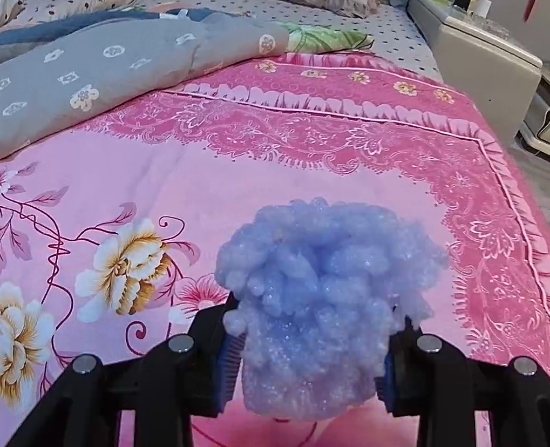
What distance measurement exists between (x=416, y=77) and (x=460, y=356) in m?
0.661

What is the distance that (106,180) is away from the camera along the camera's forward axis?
0.332m

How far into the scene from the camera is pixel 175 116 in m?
0.426

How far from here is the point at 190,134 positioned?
1.321 feet

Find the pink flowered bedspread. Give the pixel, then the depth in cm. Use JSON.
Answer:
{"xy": [88, 197], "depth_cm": 31.3}

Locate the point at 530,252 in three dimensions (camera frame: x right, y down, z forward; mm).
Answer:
(298, 41, 305)

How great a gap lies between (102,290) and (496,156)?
21.65 inches

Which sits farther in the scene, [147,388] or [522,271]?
[522,271]

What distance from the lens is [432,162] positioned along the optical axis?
402 mm

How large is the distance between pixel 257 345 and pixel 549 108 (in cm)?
209.9

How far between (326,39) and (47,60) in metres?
0.609

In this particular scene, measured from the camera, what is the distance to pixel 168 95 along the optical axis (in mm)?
466

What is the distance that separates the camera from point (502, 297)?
0.264 meters

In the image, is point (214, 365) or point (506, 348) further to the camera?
point (506, 348)

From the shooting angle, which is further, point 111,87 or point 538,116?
point 538,116

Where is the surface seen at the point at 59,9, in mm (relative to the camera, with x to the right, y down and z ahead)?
(-694, -631, 703)

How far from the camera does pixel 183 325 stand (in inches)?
9.54

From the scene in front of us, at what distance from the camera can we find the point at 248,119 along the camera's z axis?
17.28 inches
